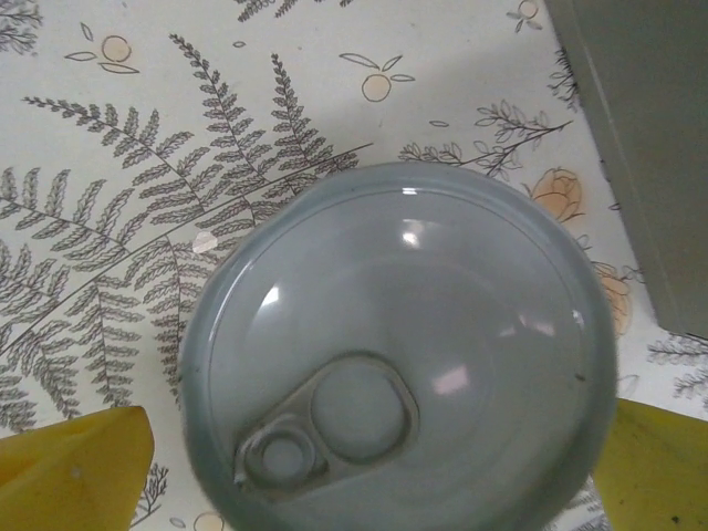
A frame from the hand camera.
Query: Determine whether the surface at (x=197, y=58) is located at a distance greater than 5 centimetres from the camera. Write 1 for yes and 0 for no.
Result: 1
Query: Tell me the distance between the camera and the surface at (x=422, y=469). [cm]
Result: Roughly 8.2 centimetres
Query: how far away is the surface at (x=615, y=32) from the counter at (x=653, y=143)
[cm]
Result: Roughly 3.0 centimetres
Query: Tell me how far into the scene the counter at (x=653, y=143) sits, measured from the camera. [cm]
Result: Roughly 11.3 centimetres
Query: i need the depth for the surface at (x=443, y=373)
[cm]
Result: Roughly 8.4 centimetres
